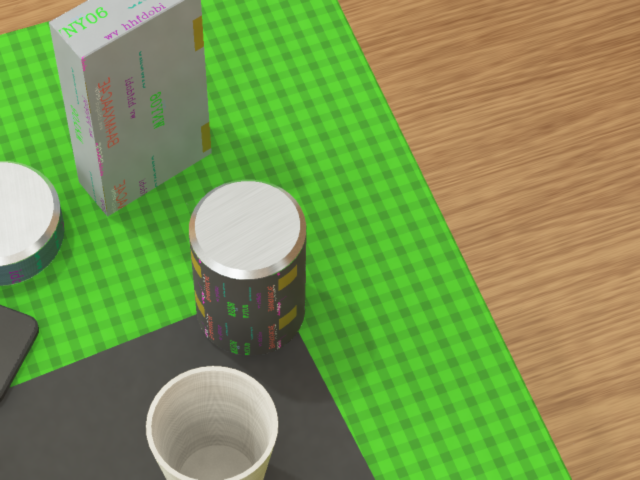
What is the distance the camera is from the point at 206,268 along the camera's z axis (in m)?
1.098

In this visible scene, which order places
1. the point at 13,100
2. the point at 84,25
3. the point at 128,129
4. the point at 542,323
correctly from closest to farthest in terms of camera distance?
1. the point at 84,25
2. the point at 128,129
3. the point at 13,100
4. the point at 542,323

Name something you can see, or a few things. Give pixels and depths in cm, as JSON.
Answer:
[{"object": "box", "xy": [132, 93], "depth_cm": 114.6}]

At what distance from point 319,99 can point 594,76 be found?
91.9cm

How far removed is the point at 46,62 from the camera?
1.308m

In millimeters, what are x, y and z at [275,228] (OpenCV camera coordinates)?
(-28, -7, 1105)

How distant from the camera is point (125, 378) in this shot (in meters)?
1.172

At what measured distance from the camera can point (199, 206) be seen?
111.3 cm

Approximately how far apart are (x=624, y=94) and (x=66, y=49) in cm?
116.1

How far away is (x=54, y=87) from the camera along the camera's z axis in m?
1.296

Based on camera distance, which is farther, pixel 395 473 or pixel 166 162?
pixel 166 162

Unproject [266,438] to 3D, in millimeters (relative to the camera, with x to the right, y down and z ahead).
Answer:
(-33, 122, 1085)

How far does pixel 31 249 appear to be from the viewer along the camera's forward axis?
118.4 centimetres

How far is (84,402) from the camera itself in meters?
1.162

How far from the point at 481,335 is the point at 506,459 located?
9.2 centimetres

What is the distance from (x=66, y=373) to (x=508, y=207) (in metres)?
0.961

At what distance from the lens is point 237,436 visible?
3.704 ft

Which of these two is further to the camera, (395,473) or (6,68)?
(6,68)
